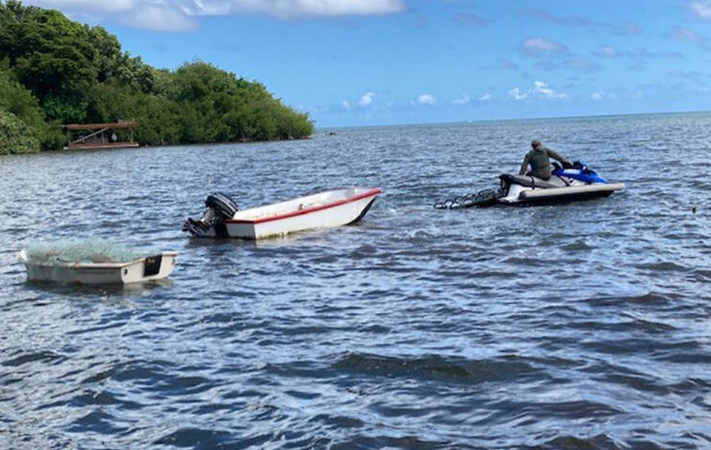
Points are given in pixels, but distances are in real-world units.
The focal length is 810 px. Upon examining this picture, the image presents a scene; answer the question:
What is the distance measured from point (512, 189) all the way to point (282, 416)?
1771cm

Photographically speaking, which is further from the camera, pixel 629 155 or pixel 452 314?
pixel 629 155

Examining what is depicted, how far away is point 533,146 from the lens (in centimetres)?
2517

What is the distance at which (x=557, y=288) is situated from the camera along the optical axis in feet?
44.0

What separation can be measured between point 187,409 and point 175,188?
30078mm

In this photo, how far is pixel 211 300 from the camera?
13.7 metres

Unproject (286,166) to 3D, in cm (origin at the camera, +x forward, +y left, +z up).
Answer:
(5292, 452, 380)

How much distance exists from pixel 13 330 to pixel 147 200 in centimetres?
2068

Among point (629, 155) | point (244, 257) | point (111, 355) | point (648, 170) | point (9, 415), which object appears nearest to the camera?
point (9, 415)

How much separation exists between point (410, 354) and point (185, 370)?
276 cm

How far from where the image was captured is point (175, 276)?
52.2 feet

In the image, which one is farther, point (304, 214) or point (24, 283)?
point (304, 214)

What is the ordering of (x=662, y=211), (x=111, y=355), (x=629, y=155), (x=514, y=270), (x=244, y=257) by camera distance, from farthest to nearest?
(x=629, y=155), (x=662, y=211), (x=244, y=257), (x=514, y=270), (x=111, y=355)

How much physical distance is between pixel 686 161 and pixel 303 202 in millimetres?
26543

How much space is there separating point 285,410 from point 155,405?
1451 mm

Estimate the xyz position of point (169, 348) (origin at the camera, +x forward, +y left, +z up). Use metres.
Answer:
(10.77, 2.48, -1.65)

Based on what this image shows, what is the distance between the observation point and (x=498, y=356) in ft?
32.2

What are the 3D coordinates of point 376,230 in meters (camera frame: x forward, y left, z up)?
(21.17, -0.56, -0.15)

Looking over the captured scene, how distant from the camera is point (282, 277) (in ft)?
51.0

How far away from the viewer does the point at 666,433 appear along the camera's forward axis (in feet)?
24.3

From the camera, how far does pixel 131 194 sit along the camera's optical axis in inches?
1370

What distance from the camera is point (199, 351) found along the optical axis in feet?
34.8
